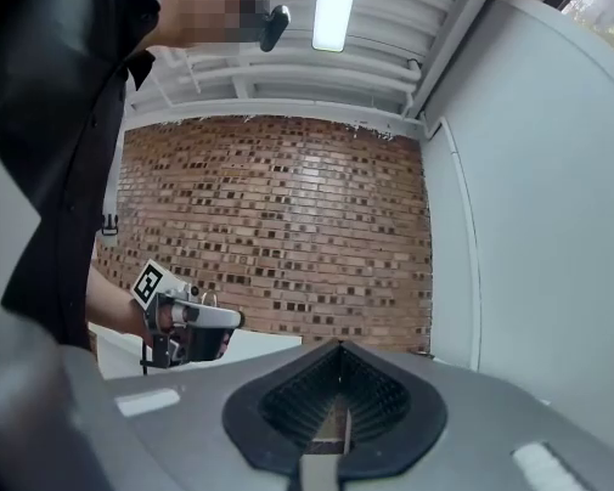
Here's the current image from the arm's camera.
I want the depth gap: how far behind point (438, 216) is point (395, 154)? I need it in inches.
~9.8 inches
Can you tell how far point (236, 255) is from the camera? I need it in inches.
~44.5 inches
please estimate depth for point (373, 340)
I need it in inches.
~38.2 inches
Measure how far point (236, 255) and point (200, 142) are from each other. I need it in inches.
~41.7 inches
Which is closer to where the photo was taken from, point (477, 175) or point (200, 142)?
point (477, 175)
